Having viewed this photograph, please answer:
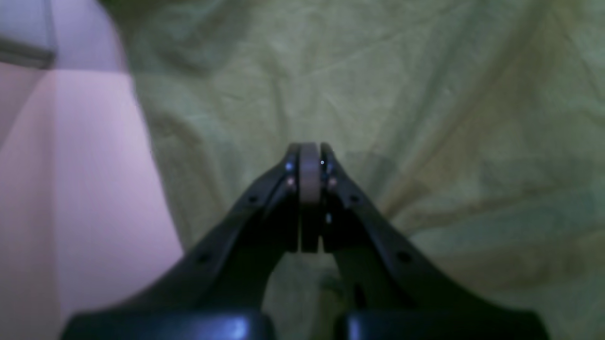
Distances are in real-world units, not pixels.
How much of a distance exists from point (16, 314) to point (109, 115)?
0.223m

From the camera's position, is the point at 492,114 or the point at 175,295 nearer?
the point at 175,295

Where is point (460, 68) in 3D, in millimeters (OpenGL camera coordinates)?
(75, 51, -126)

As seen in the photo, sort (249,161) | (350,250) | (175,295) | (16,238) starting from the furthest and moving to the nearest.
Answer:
(16,238) → (249,161) → (350,250) → (175,295)

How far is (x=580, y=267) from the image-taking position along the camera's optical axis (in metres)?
0.115

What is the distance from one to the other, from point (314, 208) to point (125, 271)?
0.628 ft

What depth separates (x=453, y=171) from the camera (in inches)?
5.04

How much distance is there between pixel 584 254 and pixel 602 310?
27 mm

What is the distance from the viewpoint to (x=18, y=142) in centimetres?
22.1

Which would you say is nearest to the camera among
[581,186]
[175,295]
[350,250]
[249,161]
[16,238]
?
[175,295]

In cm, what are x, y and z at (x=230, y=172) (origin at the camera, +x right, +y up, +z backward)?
(-5.1, 0.0, -16.9)

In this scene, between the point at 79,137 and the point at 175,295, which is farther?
the point at 79,137

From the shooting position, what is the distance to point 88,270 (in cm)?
21.4

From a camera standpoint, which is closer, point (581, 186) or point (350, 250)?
point (350, 250)

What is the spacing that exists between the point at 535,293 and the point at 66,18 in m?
0.356

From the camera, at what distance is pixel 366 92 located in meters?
0.140

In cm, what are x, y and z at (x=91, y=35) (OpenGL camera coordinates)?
(-16.5, 10.5, -19.3)

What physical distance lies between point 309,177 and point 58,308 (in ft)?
0.935

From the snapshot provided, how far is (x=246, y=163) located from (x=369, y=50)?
9.8 centimetres

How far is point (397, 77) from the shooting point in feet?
0.440

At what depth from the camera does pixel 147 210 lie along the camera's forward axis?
0.630 ft

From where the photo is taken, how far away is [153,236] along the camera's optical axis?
191mm

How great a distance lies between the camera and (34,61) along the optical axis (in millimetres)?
193
